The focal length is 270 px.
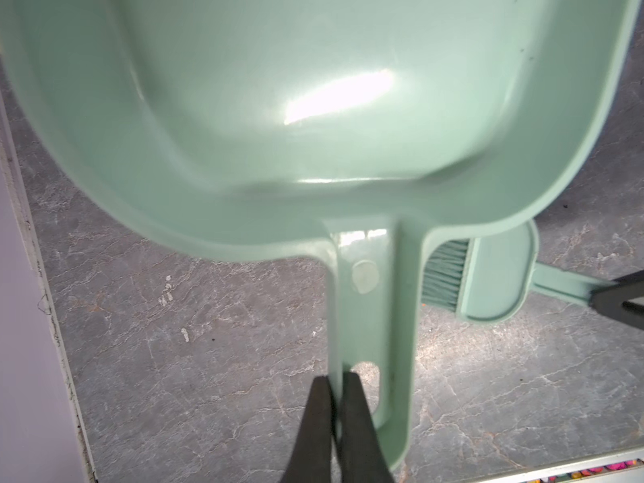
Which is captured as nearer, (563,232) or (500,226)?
(500,226)

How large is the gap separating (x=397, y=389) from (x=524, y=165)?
8.1 centimetres

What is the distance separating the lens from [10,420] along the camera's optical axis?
0.353m

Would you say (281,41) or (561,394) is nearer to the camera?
(281,41)

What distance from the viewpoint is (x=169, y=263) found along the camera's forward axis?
0.344m

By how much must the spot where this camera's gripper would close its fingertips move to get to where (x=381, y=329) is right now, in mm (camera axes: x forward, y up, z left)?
(-5, 23, -18)

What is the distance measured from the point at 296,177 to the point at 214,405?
0.351m

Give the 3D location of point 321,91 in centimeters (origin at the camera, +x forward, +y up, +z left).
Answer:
(8.4, 4.4, 0.0)

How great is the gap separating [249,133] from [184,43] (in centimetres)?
2.6

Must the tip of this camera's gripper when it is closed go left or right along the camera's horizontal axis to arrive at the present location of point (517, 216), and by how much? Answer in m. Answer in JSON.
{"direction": "right", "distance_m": 0.056}

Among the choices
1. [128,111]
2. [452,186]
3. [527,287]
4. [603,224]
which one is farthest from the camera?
[603,224]

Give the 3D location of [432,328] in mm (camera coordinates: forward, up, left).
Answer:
(310, -93, -127)

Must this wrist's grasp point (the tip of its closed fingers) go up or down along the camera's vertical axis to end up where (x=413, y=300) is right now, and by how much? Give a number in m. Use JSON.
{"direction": "up", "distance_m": 0.033}

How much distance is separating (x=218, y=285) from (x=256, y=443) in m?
0.188

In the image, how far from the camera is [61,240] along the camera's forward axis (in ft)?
1.182

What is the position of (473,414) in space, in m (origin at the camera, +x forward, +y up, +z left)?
(0.308, -0.185, -0.173)

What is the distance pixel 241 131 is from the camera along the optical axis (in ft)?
0.279

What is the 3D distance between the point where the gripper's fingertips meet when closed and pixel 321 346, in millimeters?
240

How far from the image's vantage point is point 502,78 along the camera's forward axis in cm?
9.2

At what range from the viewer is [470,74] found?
3.57 inches

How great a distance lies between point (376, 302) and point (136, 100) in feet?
0.286

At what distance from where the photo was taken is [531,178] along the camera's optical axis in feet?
0.278

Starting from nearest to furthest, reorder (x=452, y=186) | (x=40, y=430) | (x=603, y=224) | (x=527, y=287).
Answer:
(x=452, y=186)
(x=527, y=287)
(x=603, y=224)
(x=40, y=430)

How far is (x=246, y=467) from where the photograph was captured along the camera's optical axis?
0.343m

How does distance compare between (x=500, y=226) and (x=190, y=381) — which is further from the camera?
(x=190, y=381)

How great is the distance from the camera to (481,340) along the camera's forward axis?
304 millimetres
